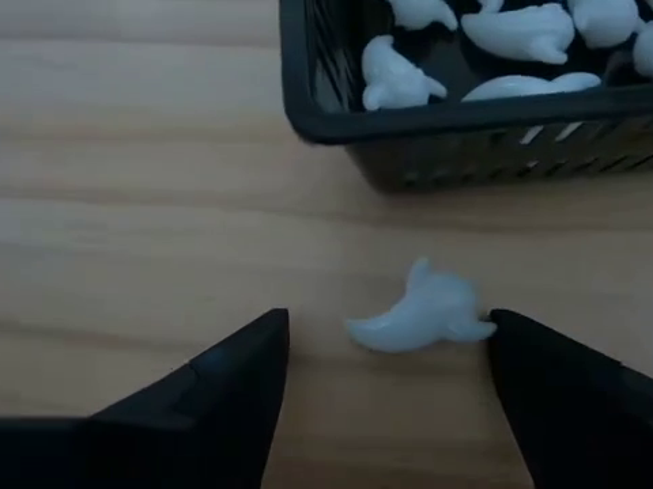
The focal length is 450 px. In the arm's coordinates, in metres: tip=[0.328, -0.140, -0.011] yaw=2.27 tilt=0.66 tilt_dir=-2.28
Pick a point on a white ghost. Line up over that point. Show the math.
White ghost: at (418, 311)
Spot straight below the gripper: (391, 321)
Offset right in the picture: about 0.007 m
Offset up in the picture: about 0.002 m
Picture right, in the arm's axes = (cos(yaw), sin(yaw)) = (cos(2.27), sin(2.27)) = (-0.644, 0.765)
Picture up, in the arm's axes = (-sin(yaw), cos(yaw)) = (-0.765, -0.644)
Move = offset right * picture right + offset up * picture up = 0.007 * (-0.644, 0.765) + 0.002 * (-0.765, -0.644) = (-0.006, 0.004) m
Target = tip + move = (0.328, -0.140) + (-0.006, 0.004) = (0.322, -0.136) m
Length of the move = sqrt((-0.006)^2 + 0.004^2) = 0.007 m
Lined up before moving (within 0.02 m)? 0.007 < 0.02, so yes
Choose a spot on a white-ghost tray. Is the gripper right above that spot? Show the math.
White-ghost tray: at (320, 83)
Spot straight below the gripper: (391, 321)
Offset right in the picture: about -0.011 m
Offset up in the picture: about 0.037 m
Picture right, in the arm's axes = (cos(yaw), sin(yaw)) = (cos(2.27), sin(2.27)) = (-0.644, 0.765)
Picture up, in the arm's axes = (-sin(yaw), cos(yaw)) = (-0.765, -0.644)
Move = offset right * picture right + offset up * picture up = -0.011 * (-0.644, 0.765) + 0.037 * (-0.765, -0.644) = (-0.021, -0.032) m
Target = tip + move = (0.328, -0.140) + (-0.021, -0.032) = (0.307, -0.172) m
Length of the move = sqrt((-0.021)^2 + (-0.032)^2) = 0.038 m
Lined up (within 0.02 m)? 0.038 >= 0.02, so no
